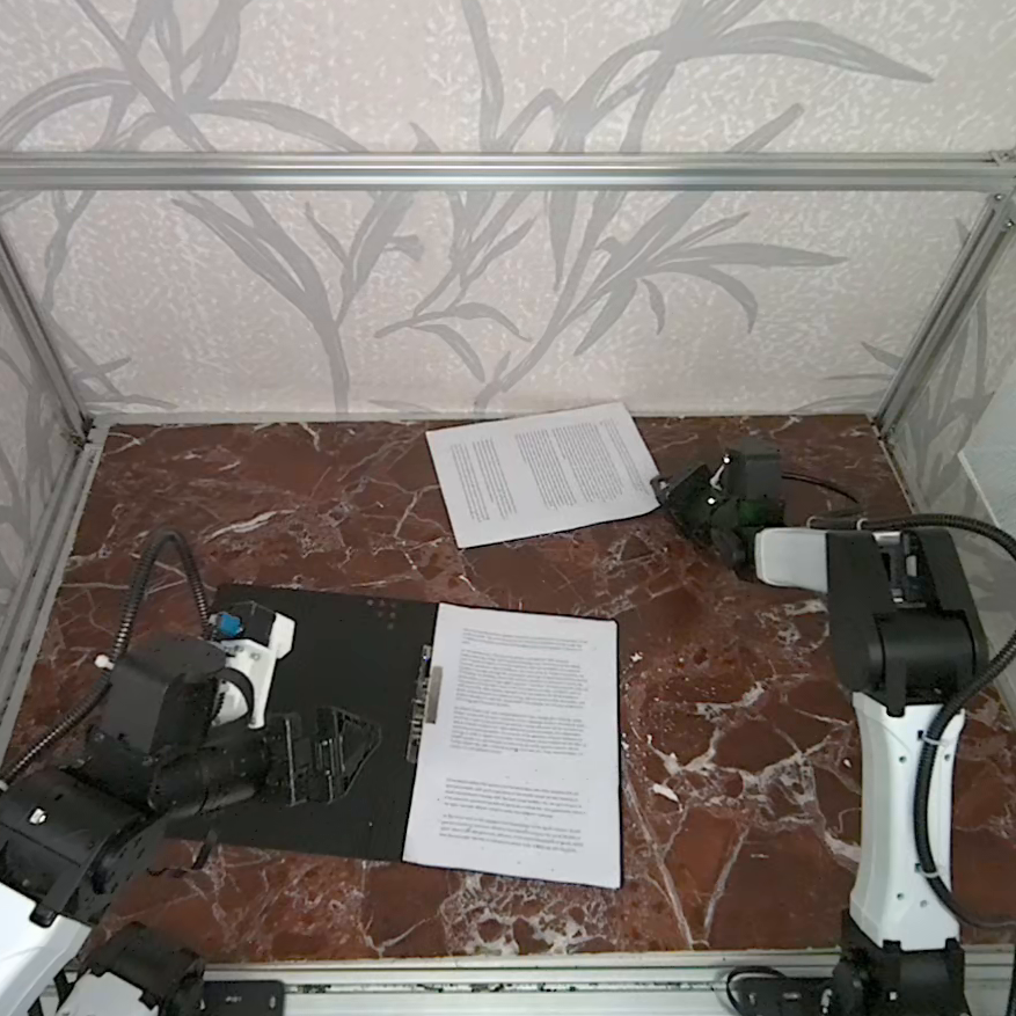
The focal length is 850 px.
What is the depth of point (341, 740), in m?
0.632
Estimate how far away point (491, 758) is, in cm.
91.0
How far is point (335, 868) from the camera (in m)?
0.848
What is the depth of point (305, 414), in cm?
127.2
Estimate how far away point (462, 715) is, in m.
0.943
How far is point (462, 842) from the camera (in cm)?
85.4
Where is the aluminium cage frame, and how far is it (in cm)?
(228, 987), 76.8 cm
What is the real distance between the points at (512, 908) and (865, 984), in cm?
30.8
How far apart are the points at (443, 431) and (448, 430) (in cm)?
1.5
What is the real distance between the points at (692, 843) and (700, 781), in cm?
6.7
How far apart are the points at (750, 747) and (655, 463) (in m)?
0.408
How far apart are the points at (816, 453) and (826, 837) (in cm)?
54.4
